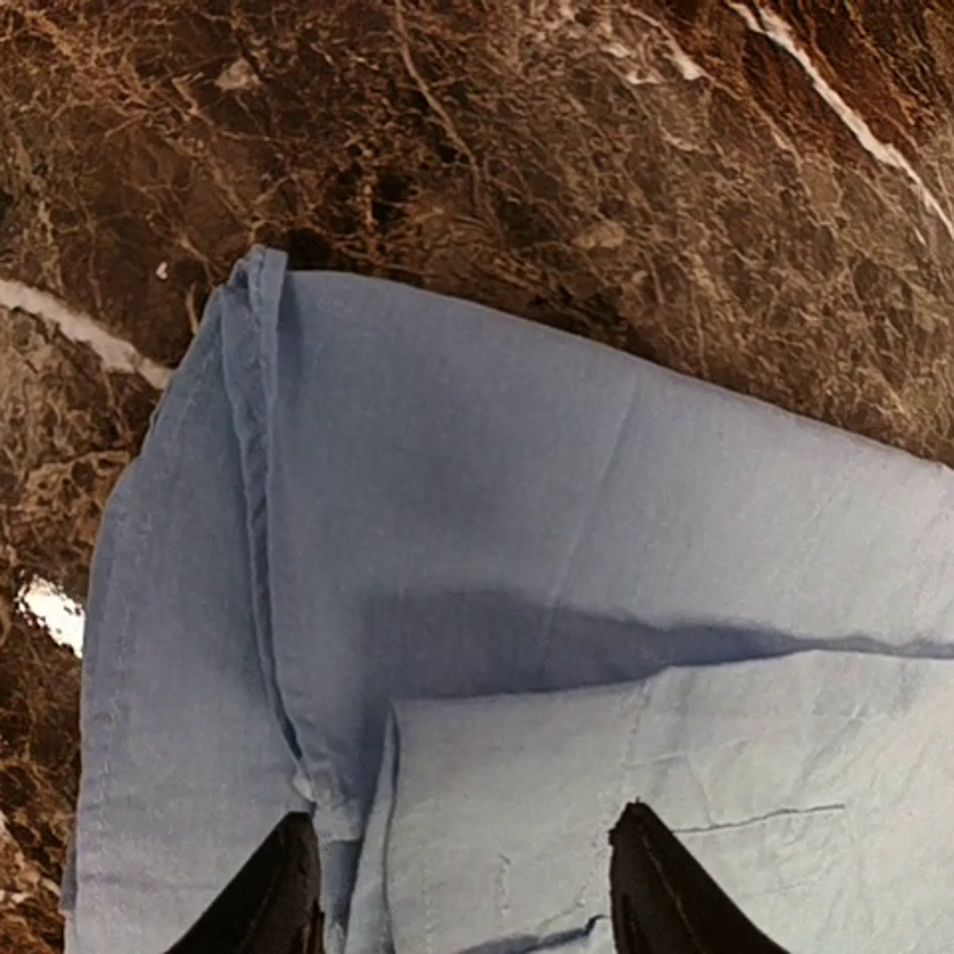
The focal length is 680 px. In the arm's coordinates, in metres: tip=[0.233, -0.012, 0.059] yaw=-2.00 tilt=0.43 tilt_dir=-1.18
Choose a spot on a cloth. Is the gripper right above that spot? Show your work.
Cloth: pixel (396, 491)
Going straight down, the gripper lands at: (408, 730)
Gap right in the picture ≈ -0.001 m
Gap up in the picture ≈ 0.049 m
Picture right, in the arm's axes = (cos(yaw), sin(yaw)) = (cos(-2.00), sin(-2.00)) = (-0.416, -0.909)
Picture up, in the arm's axes = (-sin(yaw), cos(yaw)) = (0.909, -0.416)
Move = gap right × picture right + gap up × picture up = -0.001 × (-0.416, -0.909) + 0.049 × (0.909, -0.416) = (0.045, -0.019) m
Target = tip + move = (0.233, -0.012) + (0.045, -0.019) = (0.278, -0.031) m
Length of the move = √(0.045² + (-0.019)²) = 0.049 m
Lined up (within 0.02 m)? 0.049 ≥ 0.02, so no
